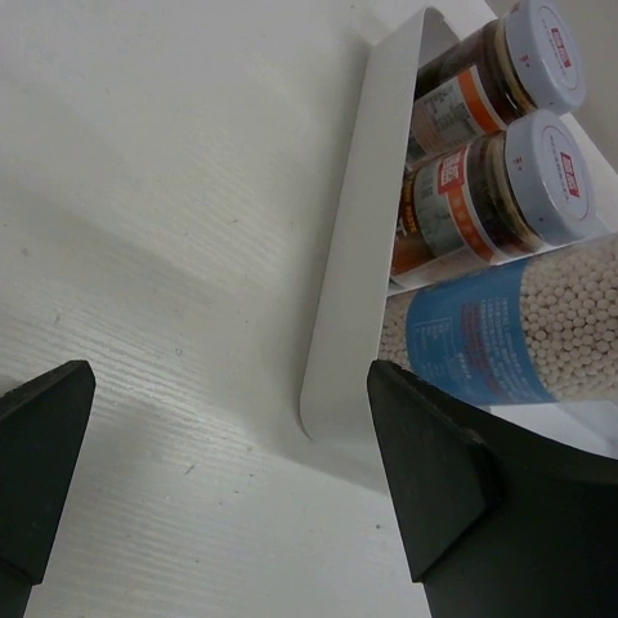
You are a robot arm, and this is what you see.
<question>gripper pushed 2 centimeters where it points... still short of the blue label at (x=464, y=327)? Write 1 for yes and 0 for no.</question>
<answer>1</answer>
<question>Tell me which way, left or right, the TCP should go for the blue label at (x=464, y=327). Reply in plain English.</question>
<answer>The lateral correction needed for the blue label at (x=464, y=327) is to the right.</answer>
